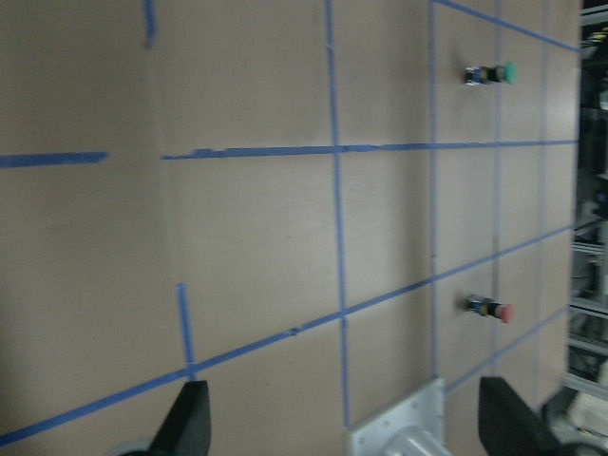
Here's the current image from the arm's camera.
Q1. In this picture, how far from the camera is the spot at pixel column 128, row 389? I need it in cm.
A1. 45.5

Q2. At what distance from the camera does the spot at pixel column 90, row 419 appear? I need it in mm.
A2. 434

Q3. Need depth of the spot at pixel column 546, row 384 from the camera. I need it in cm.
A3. 126.5

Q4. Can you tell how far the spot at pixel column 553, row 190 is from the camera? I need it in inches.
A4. 45.4

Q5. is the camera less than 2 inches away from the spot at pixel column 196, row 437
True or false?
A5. False

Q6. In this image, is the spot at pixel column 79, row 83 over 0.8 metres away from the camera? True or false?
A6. False

